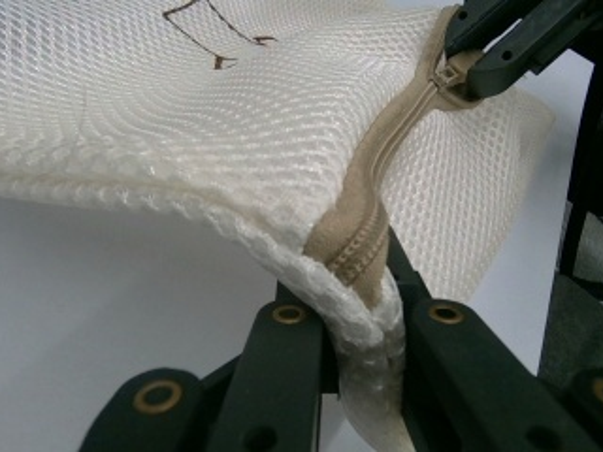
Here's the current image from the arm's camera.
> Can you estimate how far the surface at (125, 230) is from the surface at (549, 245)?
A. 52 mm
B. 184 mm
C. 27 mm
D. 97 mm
B.
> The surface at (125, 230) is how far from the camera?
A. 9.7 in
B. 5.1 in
B.
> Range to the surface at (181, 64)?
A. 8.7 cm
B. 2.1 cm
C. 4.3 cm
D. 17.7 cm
D.
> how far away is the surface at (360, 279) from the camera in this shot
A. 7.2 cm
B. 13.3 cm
A.
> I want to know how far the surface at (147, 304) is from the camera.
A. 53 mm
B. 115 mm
B.
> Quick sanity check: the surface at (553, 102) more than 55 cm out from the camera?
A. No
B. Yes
A.
